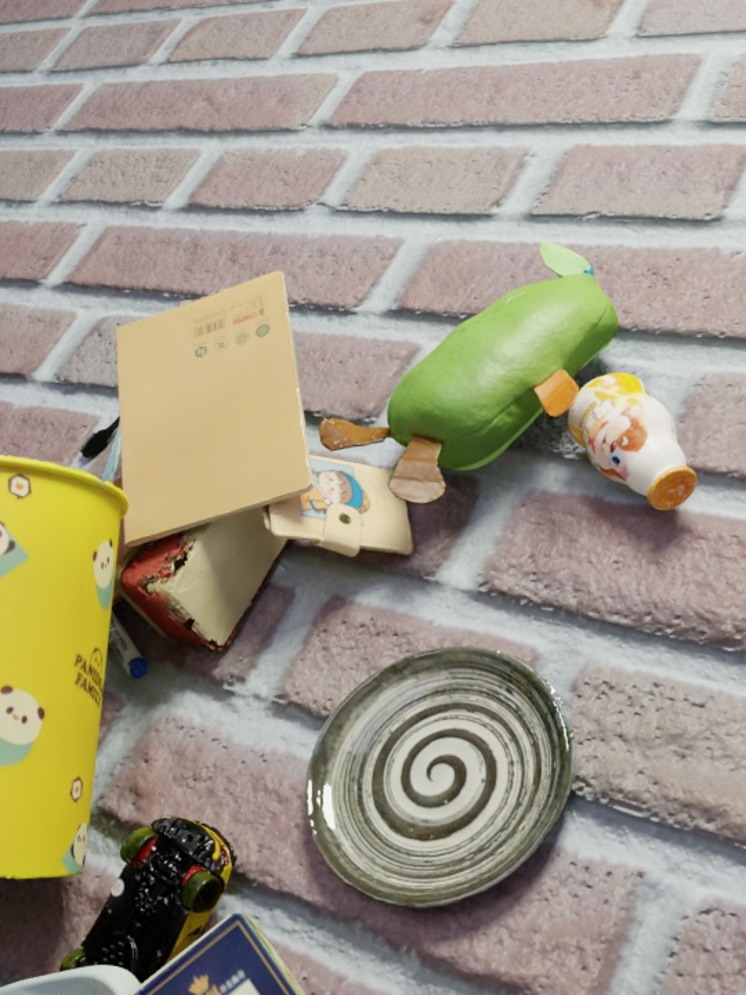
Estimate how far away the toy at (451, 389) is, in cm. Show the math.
Opposite edges: (328, 449), (575, 253)
Actual size ≈ 23.6 cm
Apparent size = √((575 - 328)² + (449 - 253)²) = 315 px
Focal length ≈ 1270 px
Distance = focal length · actual size / apparent size = 1270 · 23.6 / 315 = 95.1 cm
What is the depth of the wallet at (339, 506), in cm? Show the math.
Opposite edges: (264, 509), (412, 539)
Actual size ≈ 11.1 cm
Apparent size = √((412 - 264)² + (539 - 509)²) = 151 px
Distance = focal length · actual size / apparent size = 1270 · 11.1 / 151 = 93.4 cm
